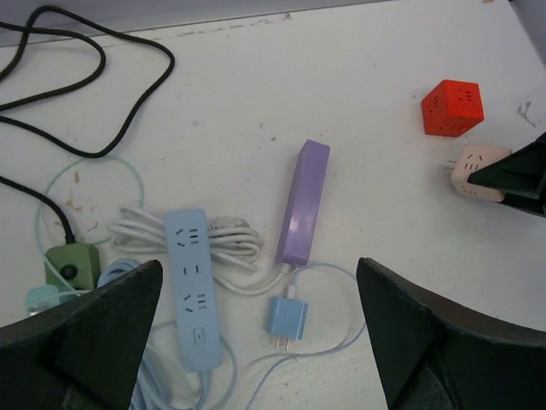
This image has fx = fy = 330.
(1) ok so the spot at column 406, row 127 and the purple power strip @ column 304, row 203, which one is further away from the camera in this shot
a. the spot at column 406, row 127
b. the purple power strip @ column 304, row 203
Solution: a
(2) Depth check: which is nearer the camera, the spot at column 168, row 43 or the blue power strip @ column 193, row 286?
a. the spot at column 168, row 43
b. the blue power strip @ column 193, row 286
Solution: b
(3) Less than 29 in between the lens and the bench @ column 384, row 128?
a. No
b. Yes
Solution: b
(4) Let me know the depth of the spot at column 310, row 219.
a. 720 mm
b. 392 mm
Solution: b
